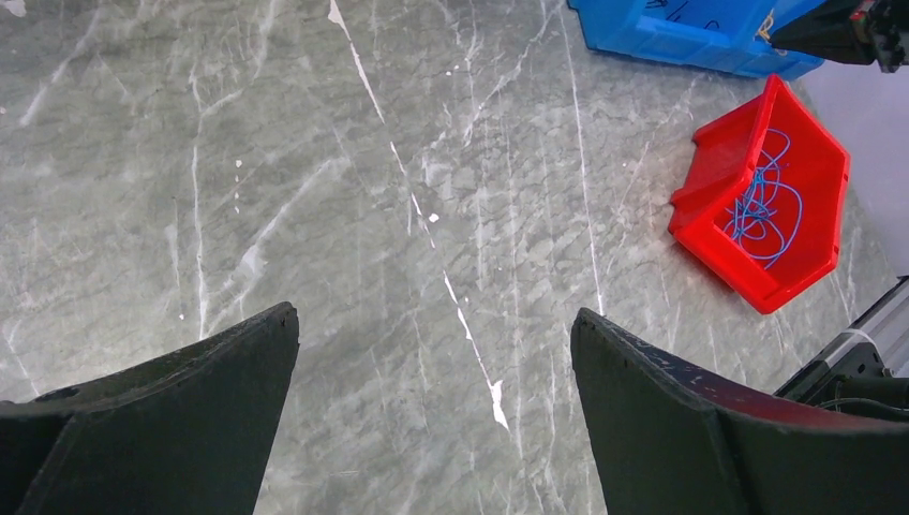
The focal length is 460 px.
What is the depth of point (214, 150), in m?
0.27
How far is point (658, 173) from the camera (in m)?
0.44
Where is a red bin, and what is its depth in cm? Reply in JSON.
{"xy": [794, 279], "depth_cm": 39.8}
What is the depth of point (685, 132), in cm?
47.1
